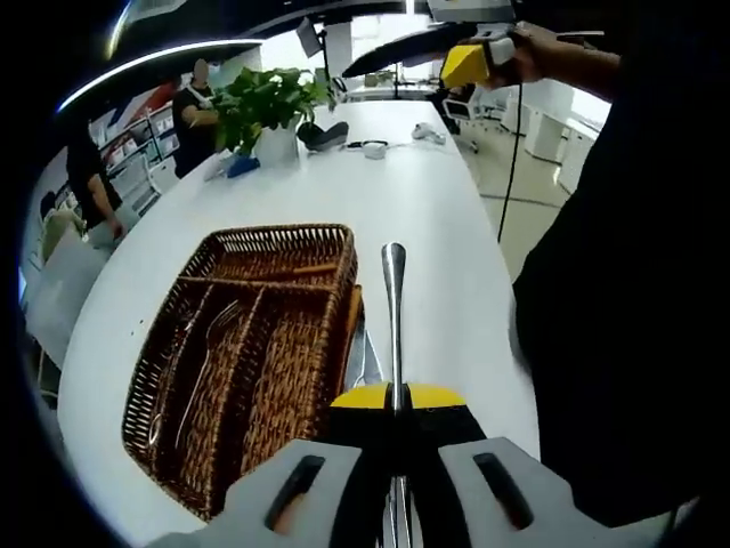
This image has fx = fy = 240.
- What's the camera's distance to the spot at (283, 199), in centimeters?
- about 44.4 centimeters
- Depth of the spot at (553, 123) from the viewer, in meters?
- about 2.045 meters
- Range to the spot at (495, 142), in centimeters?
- about 284.0 centimeters
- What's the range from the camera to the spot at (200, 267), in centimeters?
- about 28.7 centimeters
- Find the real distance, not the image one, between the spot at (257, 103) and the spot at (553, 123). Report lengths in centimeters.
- about 336.8 centimeters
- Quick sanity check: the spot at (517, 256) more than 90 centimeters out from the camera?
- yes
